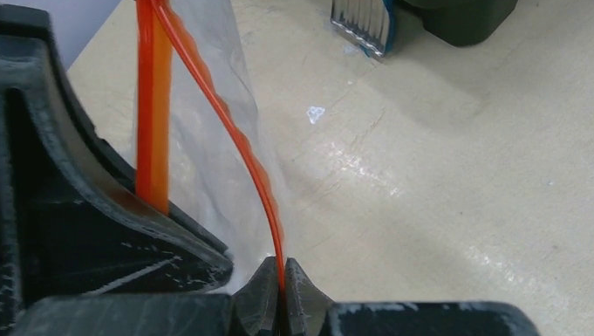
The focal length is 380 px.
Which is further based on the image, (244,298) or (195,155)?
(195,155)

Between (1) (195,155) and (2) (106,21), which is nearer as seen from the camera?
(1) (195,155)

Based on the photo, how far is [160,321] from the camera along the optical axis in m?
0.032

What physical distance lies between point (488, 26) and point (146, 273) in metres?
0.290

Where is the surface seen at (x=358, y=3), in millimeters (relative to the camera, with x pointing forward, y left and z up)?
(308, -50, 135)

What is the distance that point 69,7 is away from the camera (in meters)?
0.467

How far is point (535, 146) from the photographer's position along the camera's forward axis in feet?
0.908

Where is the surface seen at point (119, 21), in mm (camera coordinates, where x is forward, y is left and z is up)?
(483, 233, 192)

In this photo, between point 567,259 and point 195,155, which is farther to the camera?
point 195,155

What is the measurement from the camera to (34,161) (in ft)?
0.284

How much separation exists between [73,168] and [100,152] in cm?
3.2

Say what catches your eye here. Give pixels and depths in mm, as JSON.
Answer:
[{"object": "zipper", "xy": [153, 103], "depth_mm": 115}]

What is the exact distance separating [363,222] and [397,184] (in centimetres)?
4.1

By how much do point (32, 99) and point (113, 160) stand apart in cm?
5.4

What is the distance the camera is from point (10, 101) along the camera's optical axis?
75mm

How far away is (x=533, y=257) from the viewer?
10.29 inches

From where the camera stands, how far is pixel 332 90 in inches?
13.64

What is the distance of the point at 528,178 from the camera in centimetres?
27.3
